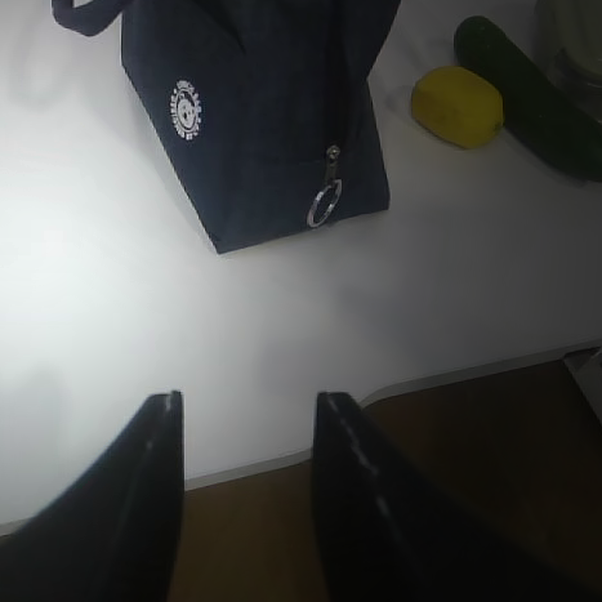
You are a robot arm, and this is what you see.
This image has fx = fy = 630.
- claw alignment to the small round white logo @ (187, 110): Left 33 mm, up 28 mm.
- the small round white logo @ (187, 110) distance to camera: 364 mm.
